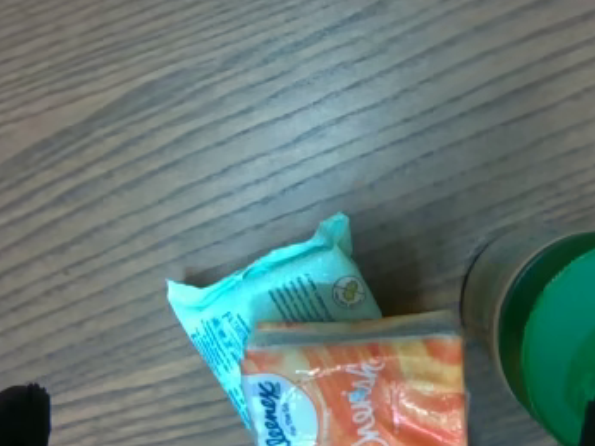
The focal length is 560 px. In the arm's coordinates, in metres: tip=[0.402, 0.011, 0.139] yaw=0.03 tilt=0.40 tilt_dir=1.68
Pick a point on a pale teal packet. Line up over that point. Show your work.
Pale teal packet: at (301, 284)
Going straight down, the gripper lands at: (330, 299)
Gap right in the image ≈ -0.011 m
Gap up in the image ≈ 0.005 m
Image right, in the arm's axes = (cos(yaw), sin(yaw)) = (cos(0.03), sin(0.03)) = (1.000, 0.030)
Image up, in the arm's axes = (-sin(yaw), cos(yaw)) = (-0.030, 1.000)
Move = gap right × image right + gap up × image up = -0.011 × (1.000, 0.030) + 0.005 × (-0.030, 1.000) = (-0.011, 0.005) m
New position = tip + move = (0.402, 0.011) + (-0.011, 0.005) = (0.391, 0.016) m
Distance to move = √((-0.011)² + 0.005²) = 0.012 m
Lined up to begin with (within 0.02 m)? 0.012 < 0.02, so yes
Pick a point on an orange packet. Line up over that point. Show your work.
Orange packet: at (351, 384)
Going straight down, the gripper lands at: (330, 299)
Gap right in the image ≈ 0.007 m
Gap up in the image ≈ -0.025 m
Image right, in the arm's axes = (cos(yaw), sin(yaw)) = (cos(0.03), sin(0.03)) = (1.000, 0.030)
Image up, in the arm's axes = (-sin(yaw), cos(yaw)) = (-0.030, 1.000)
Move = gap right × image right + gap up × image up = 0.007 × (1.000, 0.030) + (-0.025) × (-0.030, 1.000) = (0.008, -0.025) m
New position = tip + move = (0.402, 0.011) + (0.008, -0.025) = (0.410, -0.014) m
Distance to move = √(0.008² + (-0.025)²) = 0.026 m
Lined up to begin with (within 0.02 m)? 0.026 ≥ 0.02, so no
